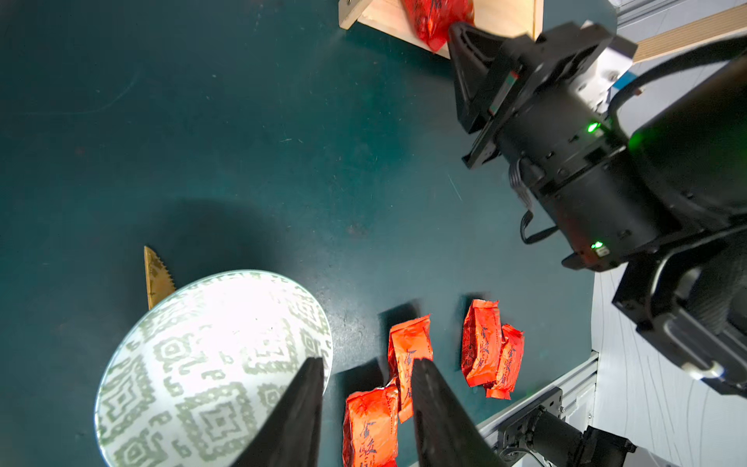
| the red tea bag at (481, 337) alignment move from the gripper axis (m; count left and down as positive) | (-0.139, +0.175) |
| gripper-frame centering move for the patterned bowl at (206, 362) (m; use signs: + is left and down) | (+0.110, +0.069) |
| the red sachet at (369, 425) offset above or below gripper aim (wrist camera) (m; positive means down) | +0.170 |
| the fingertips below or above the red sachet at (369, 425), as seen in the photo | above |
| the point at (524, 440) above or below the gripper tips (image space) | below |
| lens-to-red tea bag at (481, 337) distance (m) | 0.325 |
